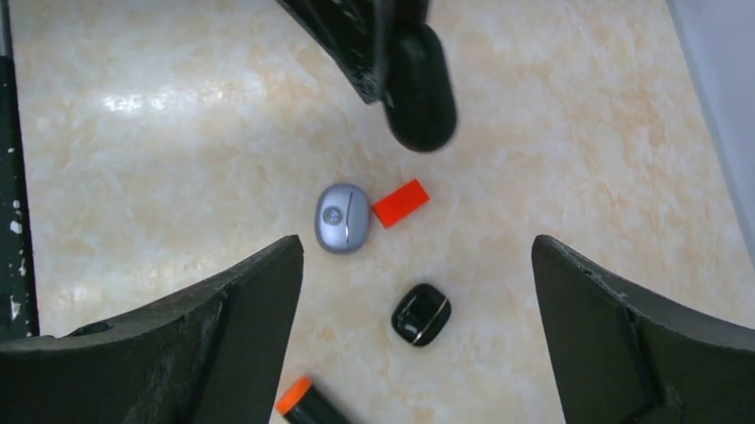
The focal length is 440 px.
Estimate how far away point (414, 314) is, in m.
0.386
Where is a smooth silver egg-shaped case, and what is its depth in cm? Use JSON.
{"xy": [344, 200], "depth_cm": 38.6}
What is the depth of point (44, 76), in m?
0.368
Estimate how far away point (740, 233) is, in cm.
52.5
